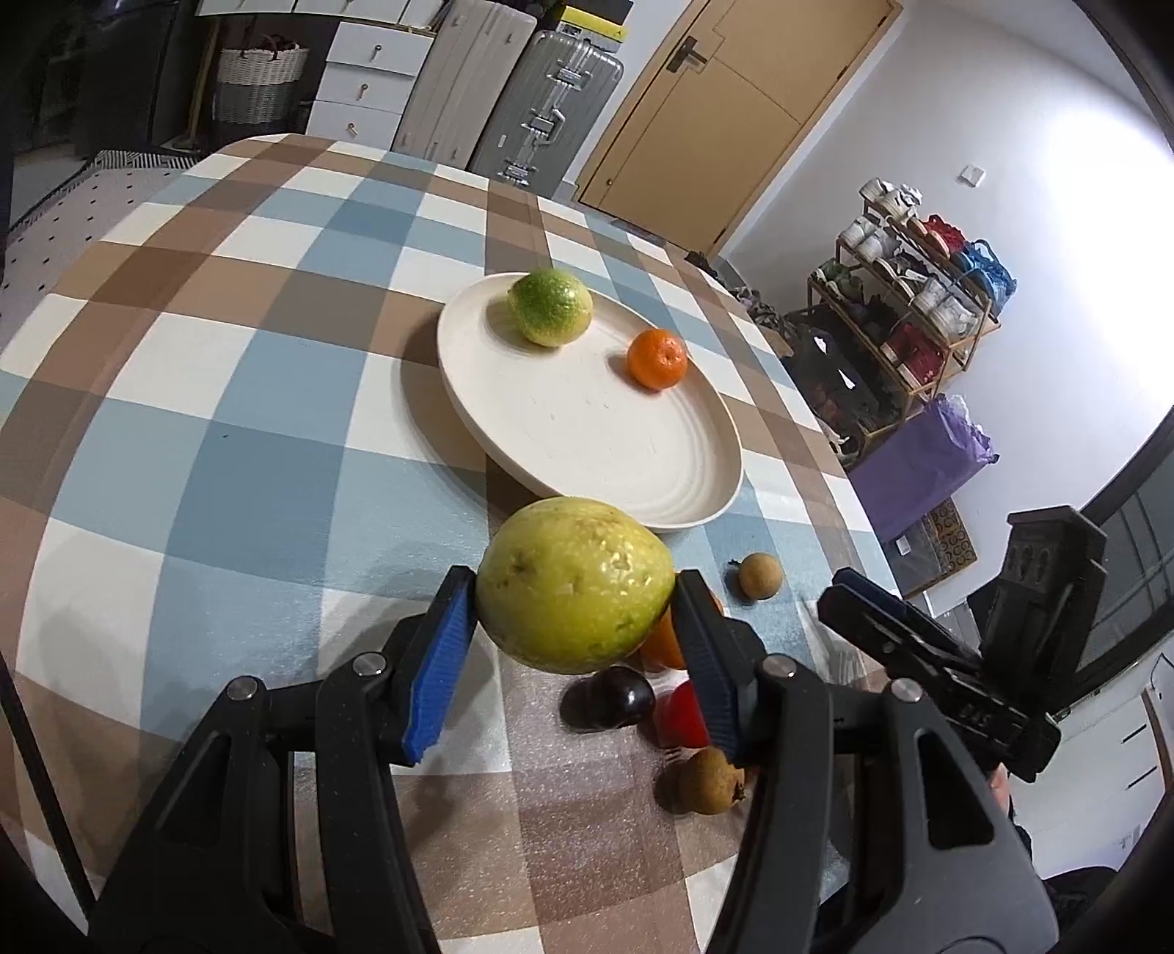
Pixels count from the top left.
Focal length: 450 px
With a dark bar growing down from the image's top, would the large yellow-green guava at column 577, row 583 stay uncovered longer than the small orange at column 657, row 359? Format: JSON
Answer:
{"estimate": "yes"}
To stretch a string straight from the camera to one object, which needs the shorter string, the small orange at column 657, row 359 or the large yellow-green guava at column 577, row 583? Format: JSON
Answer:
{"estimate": "the large yellow-green guava"}
